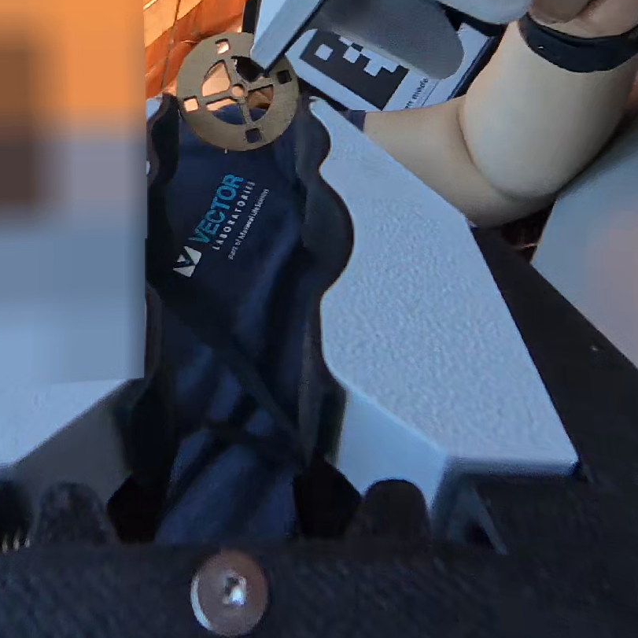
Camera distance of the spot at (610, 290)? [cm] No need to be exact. 29 centimetres or so.
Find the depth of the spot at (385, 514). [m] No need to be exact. Around 0.07 metres.
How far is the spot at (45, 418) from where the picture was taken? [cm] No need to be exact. 7 centimetres from the camera.
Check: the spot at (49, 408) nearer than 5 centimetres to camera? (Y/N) N
